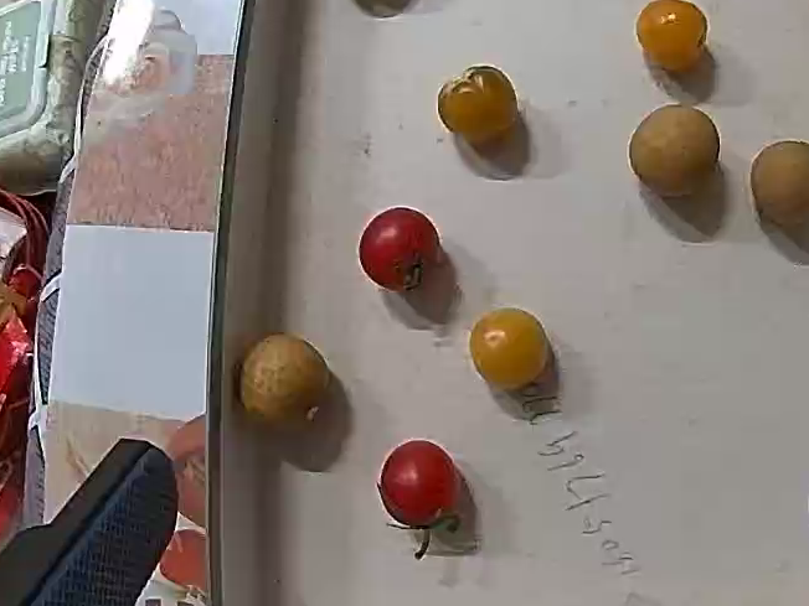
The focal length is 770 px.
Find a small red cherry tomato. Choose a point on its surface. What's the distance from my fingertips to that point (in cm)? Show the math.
Where the fingertips would meet: at (488, 425), depth ~ 13.1 cm
Small red cherry tomato: at (396, 244), depth ~ 20.4 cm
Forward = object depth - fingertip depth = 20.4 - 13.1 = 7.3 cm
Right of the fingertips ~ -2.5 cm
Down from the fingertips ~ -3.0 cm
Total distance = sqrt(forward**2 + right**2 + down**2) = sqrt(7.3**2 + (-2.5)**2 + (-3.0)**2) = 8.3 cm
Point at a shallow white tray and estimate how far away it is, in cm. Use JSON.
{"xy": [638, 563], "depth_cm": 20.1}
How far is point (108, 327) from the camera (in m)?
0.234
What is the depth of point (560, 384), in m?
0.214
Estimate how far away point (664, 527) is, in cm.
20.3
